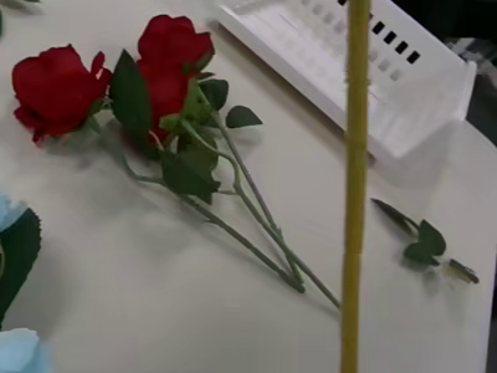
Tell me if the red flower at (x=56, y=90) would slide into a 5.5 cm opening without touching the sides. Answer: No.
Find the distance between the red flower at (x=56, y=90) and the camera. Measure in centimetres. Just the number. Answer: 38
